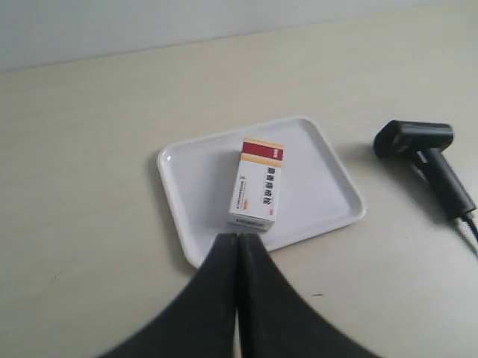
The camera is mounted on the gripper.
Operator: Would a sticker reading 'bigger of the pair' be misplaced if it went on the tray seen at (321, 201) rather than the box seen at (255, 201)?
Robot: No.
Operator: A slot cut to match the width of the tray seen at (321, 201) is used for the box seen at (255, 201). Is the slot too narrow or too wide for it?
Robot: Too wide.
